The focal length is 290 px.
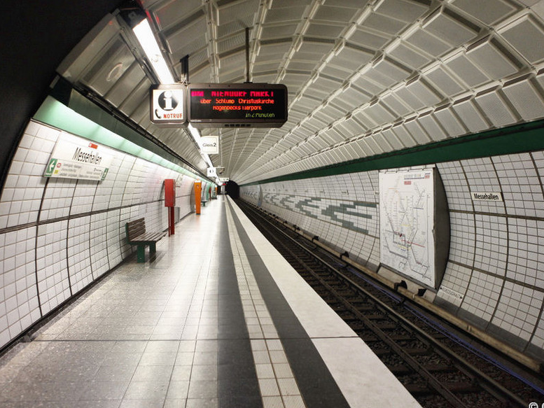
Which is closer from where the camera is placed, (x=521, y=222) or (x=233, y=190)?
(x=521, y=222)

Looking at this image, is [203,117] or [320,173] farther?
[320,173]

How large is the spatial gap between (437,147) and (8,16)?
19.3ft

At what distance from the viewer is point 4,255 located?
3.23 meters

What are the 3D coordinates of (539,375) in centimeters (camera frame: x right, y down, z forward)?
(320, 204, 351)

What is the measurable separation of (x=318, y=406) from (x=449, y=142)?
457 cm

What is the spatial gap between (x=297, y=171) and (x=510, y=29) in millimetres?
12215

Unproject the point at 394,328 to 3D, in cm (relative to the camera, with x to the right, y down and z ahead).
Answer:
(215, 217, 513)

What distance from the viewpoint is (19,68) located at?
2.43 m

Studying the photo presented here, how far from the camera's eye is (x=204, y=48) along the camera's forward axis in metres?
4.77

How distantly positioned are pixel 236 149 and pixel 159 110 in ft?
46.6

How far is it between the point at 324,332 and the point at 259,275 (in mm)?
2785

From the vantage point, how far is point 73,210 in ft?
15.3

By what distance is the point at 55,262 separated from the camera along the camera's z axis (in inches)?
169

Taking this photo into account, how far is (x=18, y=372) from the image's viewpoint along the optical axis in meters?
2.92

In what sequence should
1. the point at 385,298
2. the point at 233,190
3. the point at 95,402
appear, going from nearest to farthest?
the point at 95,402, the point at 385,298, the point at 233,190

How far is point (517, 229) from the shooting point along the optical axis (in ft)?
14.3

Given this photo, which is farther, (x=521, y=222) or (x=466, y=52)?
(x=521, y=222)

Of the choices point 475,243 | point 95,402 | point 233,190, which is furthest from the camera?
point 233,190

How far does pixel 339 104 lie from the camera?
6.96 metres

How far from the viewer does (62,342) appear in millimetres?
3511

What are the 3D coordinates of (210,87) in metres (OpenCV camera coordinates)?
(-0.93, -1.78, 4.34)

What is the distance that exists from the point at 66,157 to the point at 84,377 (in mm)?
2729
